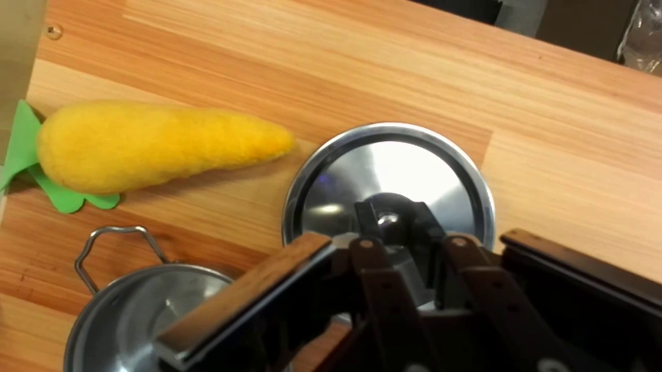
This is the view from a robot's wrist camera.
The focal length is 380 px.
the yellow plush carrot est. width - 34 mm
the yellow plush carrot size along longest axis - 102 mm
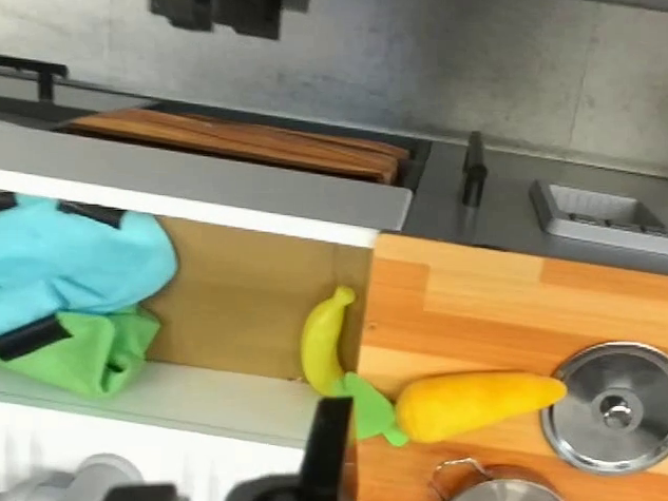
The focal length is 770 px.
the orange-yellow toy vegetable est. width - 34 mm
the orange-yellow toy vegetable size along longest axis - 106 mm
